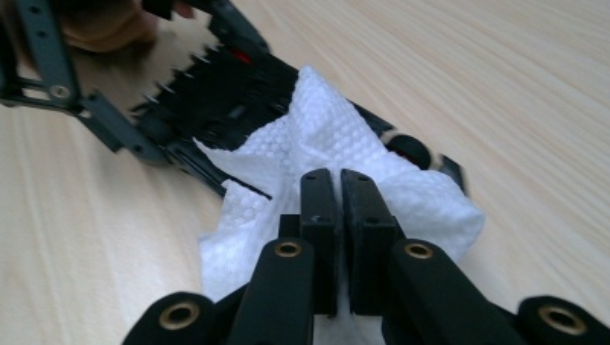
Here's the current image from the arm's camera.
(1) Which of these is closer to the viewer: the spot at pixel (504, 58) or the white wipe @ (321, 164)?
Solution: white wipe @ (321, 164)
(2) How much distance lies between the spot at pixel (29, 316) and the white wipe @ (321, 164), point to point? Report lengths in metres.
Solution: 0.129
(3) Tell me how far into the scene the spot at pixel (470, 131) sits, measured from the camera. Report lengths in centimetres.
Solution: 17.7
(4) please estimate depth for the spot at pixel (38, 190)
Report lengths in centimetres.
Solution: 16.1
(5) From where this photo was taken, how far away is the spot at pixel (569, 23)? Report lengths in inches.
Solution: 9.2
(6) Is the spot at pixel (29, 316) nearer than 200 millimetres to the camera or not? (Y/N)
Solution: Y
